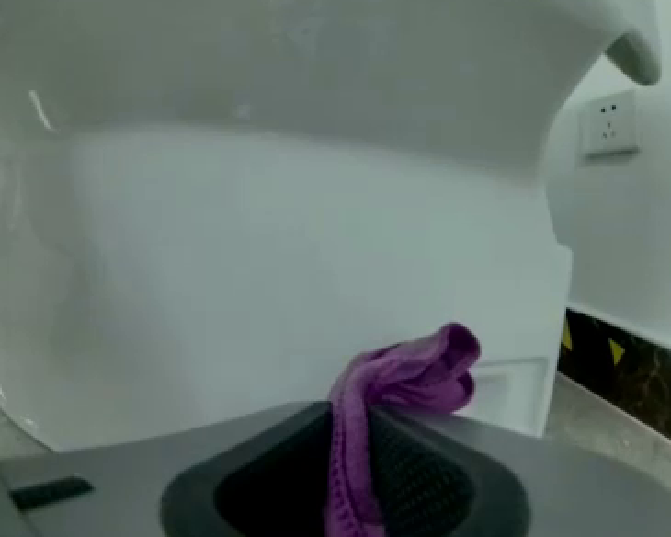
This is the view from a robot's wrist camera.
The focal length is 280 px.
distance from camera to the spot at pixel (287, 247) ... 0.155m
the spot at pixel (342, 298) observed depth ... 0.159m
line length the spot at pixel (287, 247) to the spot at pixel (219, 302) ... 0.051m
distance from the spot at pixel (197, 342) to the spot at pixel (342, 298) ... 0.091m
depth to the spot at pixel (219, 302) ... 0.153m
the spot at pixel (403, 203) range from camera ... 0.160m
